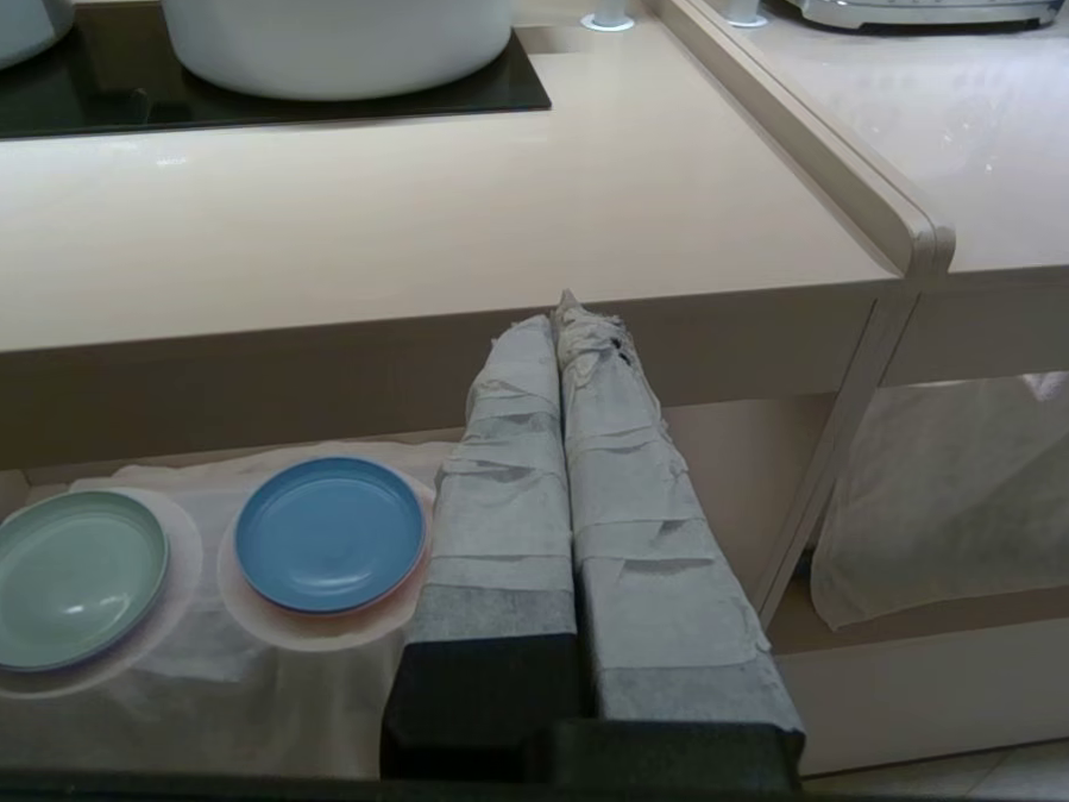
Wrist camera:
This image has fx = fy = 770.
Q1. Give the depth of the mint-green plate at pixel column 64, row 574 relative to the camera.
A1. Depth: 0.778 meters.

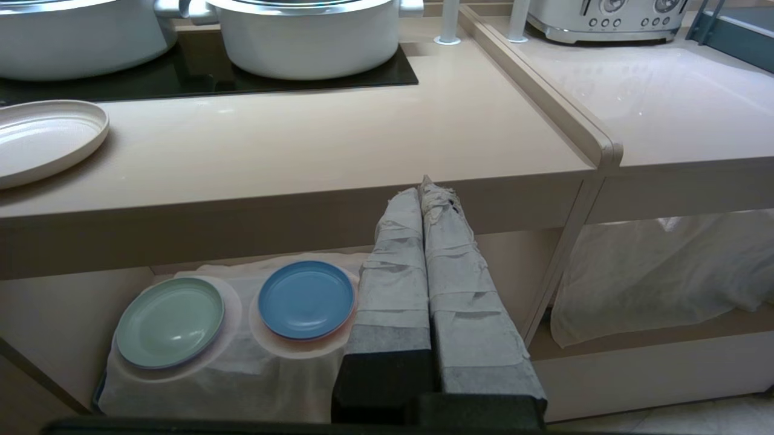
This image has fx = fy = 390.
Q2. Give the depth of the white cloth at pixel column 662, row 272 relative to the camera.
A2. Depth: 0.822 meters.

